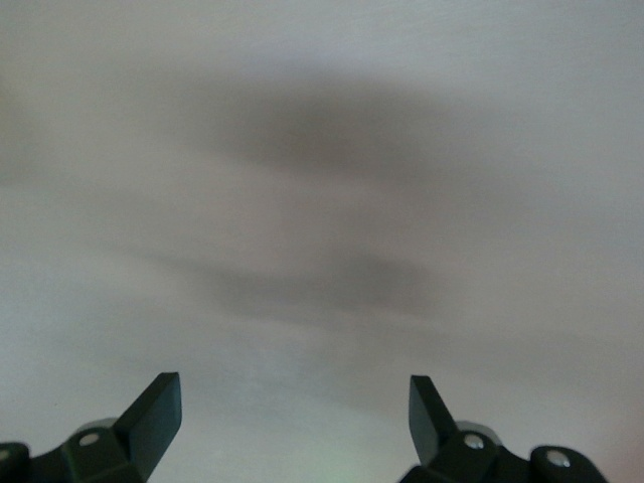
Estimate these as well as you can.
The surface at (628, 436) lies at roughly 10.1 inches from the camera.
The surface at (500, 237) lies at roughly 7.8 inches from the camera.
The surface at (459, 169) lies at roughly 7.3 inches from the camera.
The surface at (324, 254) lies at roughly 8.4 inches from the camera.
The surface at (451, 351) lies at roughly 9.3 inches from the camera.
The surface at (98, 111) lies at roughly 7.4 inches from the camera.
